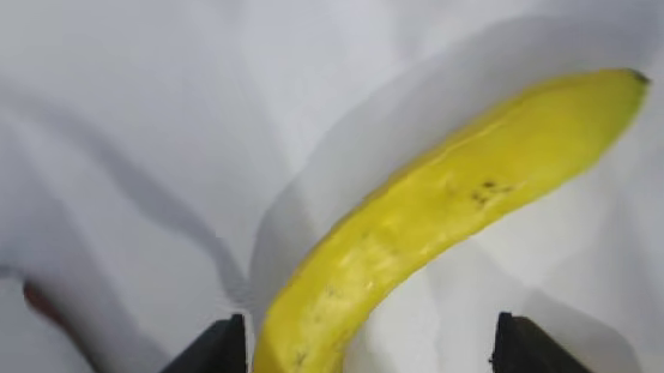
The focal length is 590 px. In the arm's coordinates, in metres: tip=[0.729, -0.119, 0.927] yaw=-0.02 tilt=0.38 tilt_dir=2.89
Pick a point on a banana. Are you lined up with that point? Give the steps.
Banana: at (431, 222)
Spot straight below the gripper: (446, 239)
Error right in the image: about -0.005 m
Error up in the image: about 0.005 m
Image right, in the arm's axes = (cos(yaw), sin(yaw)) = (cos(-0.02), sin(-0.02)) = (1.000, -0.020)
Image up, in the arm's axes = (-sin(yaw), cos(yaw)) = (0.020, 1.000)
Move = error right * image right + error up * image up = -0.005 * (1.000, -0.020) + 0.005 * (0.020, 1.000) = (-0.005, 0.005) m
New position = tip + move = (0.729, -0.119) + (-0.005, 0.005) = (0.724, -0.114) m
Length of the move = sqrt((-0.005)^2 + 0.005^2) = 0.007 m
Lined up (within 0.02 m)? 0.007 < 0.02, so yes
